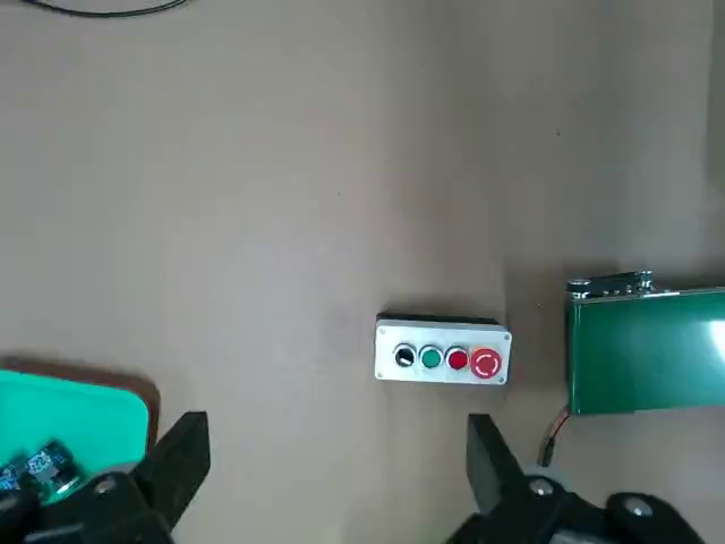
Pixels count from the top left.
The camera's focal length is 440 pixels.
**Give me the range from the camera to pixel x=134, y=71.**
56.2 cm

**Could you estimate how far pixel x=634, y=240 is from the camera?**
60.2 cm

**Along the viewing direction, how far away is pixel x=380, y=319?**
61.2 cm

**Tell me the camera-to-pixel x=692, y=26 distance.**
55.9 cm

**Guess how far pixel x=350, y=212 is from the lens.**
59.3 cm

